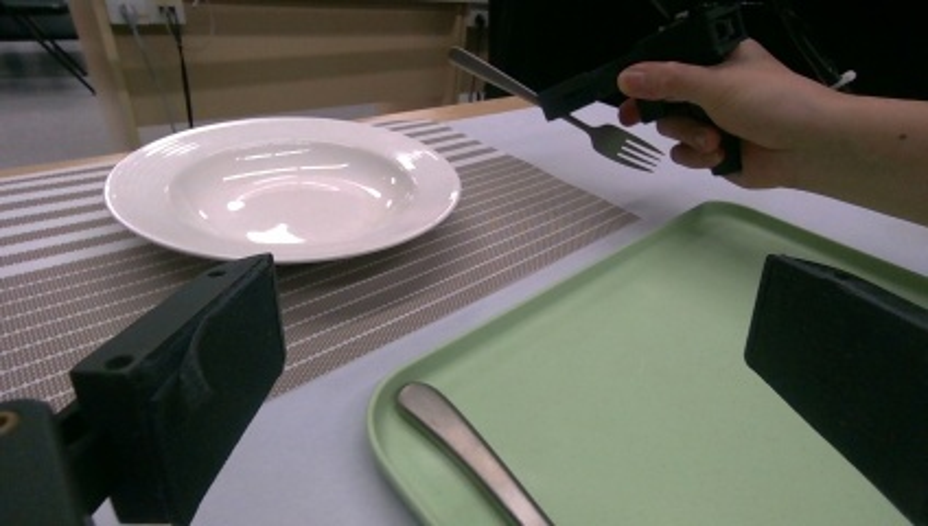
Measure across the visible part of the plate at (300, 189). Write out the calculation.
Physical size ≈ 20.3 cm
Opposite edges: (106, 190), (458, 190)
Apparent size = 458 - 106 = 352 px
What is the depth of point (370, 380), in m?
0.218
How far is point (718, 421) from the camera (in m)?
0.218
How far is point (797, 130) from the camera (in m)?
0.294
